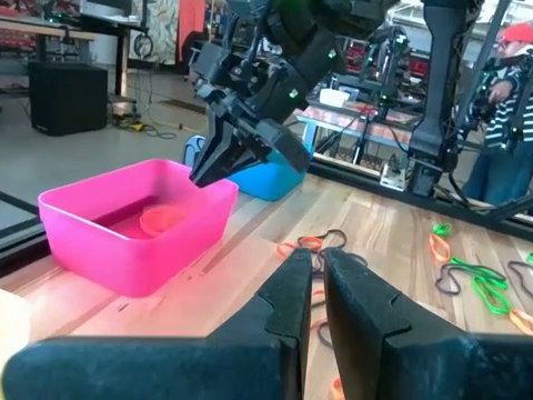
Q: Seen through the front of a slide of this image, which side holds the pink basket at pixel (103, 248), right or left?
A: left
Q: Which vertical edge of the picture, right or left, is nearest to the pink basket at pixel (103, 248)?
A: left
